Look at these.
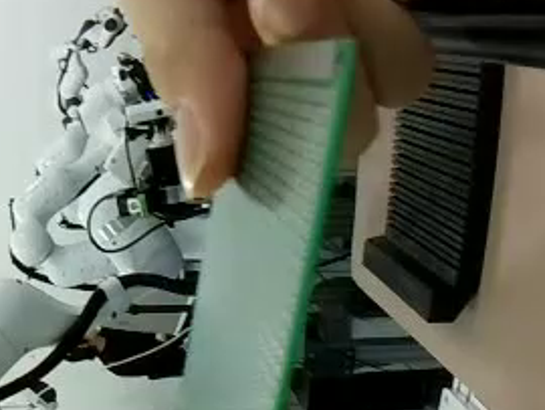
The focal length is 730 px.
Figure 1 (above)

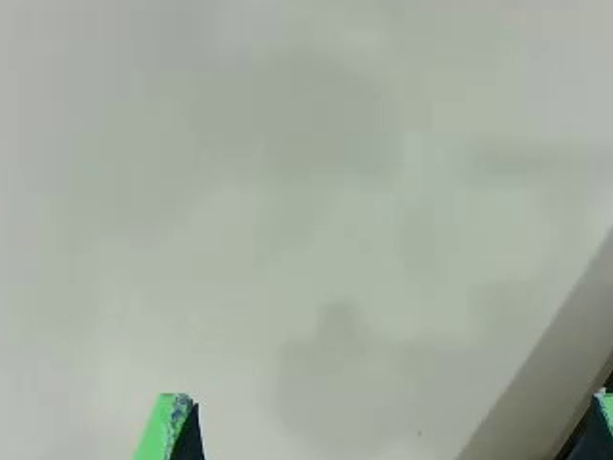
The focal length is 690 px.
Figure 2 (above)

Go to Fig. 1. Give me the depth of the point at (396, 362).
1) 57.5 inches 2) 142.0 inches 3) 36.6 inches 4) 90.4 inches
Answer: 4)
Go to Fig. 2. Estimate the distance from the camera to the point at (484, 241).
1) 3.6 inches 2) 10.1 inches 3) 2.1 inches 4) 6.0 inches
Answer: 2)
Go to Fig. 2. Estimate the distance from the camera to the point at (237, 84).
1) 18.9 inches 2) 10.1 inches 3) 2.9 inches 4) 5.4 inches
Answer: 2)
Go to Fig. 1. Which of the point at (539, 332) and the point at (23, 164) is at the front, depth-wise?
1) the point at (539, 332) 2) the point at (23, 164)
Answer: 1)
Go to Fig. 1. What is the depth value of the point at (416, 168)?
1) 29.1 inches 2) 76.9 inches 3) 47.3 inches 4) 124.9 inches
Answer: 1)
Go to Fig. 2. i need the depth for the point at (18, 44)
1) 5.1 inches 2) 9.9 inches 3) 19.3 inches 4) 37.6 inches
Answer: 2)
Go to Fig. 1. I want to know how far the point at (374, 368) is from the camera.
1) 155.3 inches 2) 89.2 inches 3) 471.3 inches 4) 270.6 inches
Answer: 2)
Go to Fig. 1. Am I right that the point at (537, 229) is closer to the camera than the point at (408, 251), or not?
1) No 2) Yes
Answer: 2)
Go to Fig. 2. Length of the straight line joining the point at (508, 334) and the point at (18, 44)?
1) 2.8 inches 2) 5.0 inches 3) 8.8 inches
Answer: 3)
